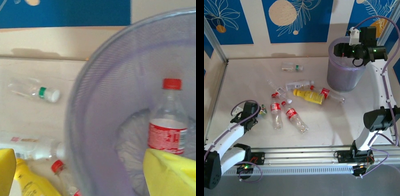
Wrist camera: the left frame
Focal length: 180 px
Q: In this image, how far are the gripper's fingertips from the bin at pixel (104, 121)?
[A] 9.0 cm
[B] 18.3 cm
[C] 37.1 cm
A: B
